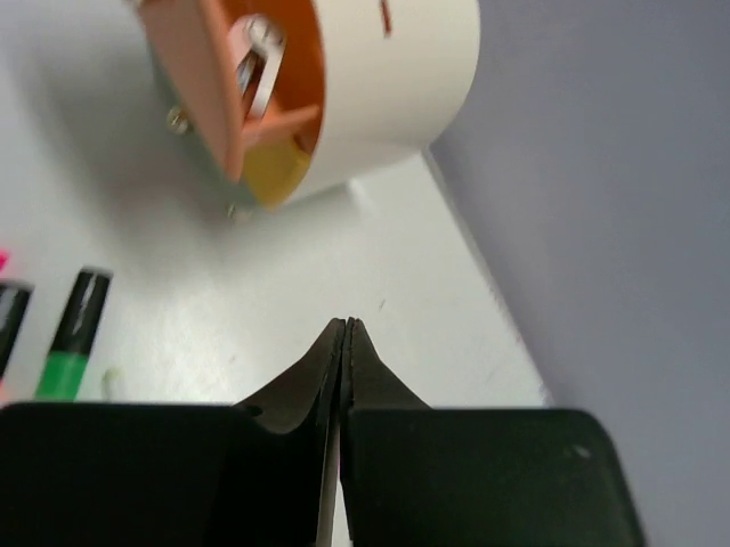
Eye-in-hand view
The distance from the fingertips to the green highlighter is 0.29 meters.
